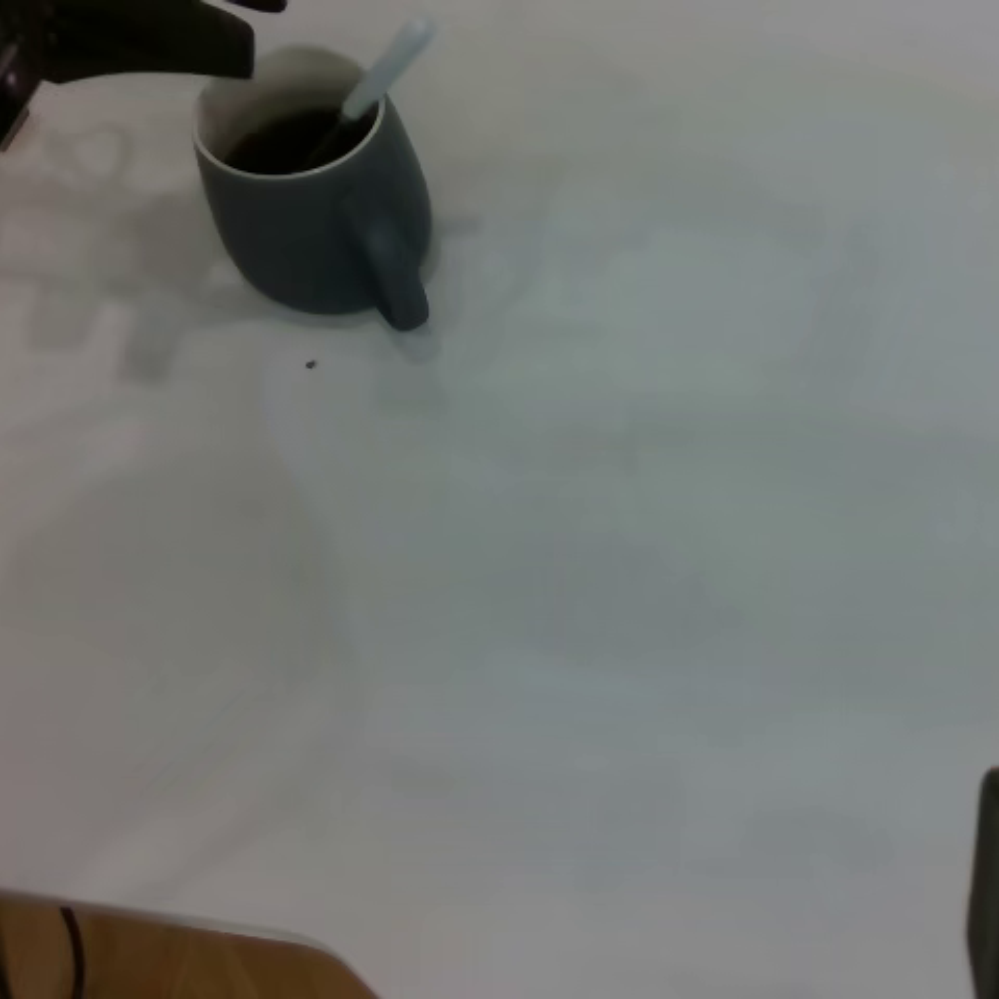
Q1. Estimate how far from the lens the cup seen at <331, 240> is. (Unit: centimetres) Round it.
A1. about 54 cm

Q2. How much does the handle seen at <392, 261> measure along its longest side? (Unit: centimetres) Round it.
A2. about 6 cm

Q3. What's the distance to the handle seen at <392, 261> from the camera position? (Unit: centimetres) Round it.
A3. about 55 cm

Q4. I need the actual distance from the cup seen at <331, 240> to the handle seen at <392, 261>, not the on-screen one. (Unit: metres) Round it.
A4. about 0.03 m

